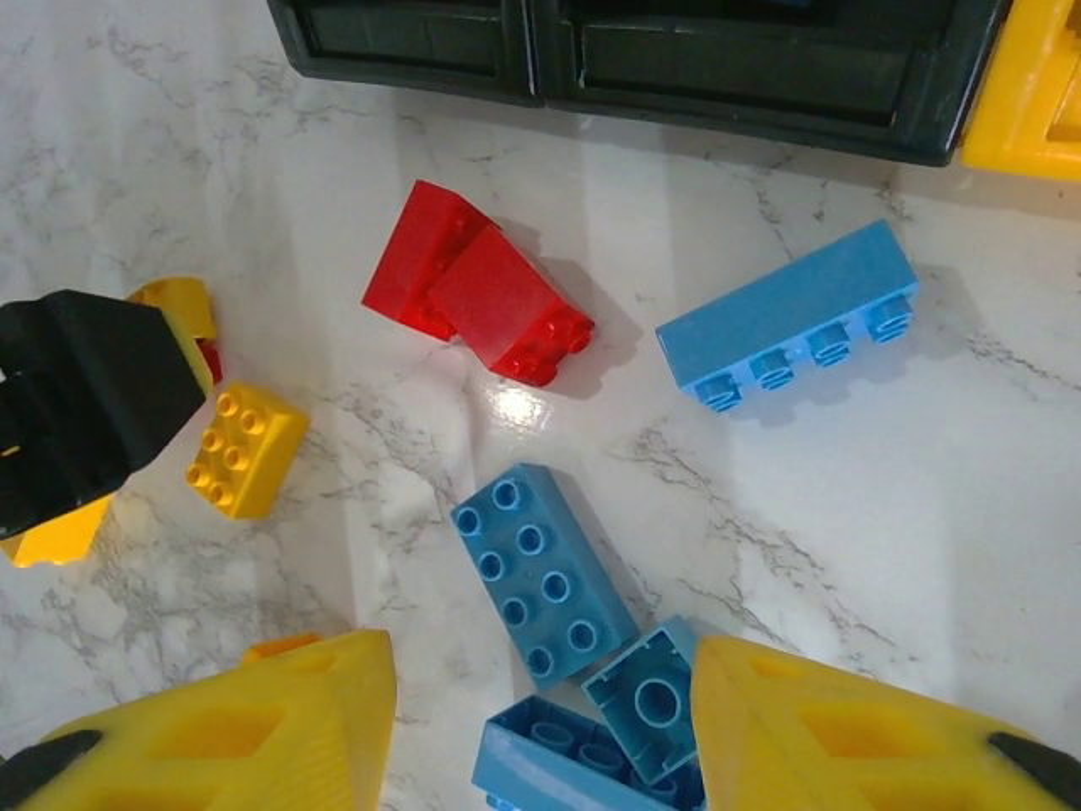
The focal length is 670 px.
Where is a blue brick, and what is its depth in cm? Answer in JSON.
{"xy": [564, 615], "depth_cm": 19.9}
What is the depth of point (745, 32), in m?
0.173
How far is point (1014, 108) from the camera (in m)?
0.147
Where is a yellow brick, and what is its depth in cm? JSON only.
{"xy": [254, 438], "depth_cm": 26.3}
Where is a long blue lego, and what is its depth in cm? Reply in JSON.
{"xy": [850, 291], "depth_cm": 16.5}
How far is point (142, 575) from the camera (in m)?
0.309
